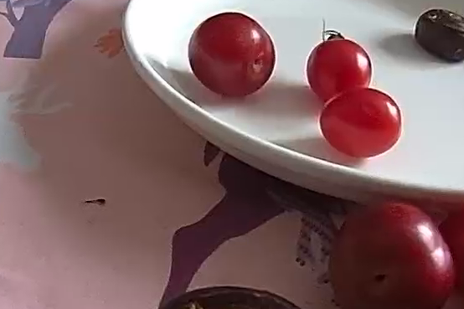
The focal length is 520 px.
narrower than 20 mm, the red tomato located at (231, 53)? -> no
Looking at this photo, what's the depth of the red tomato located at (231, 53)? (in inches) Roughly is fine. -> It's 8 in away.
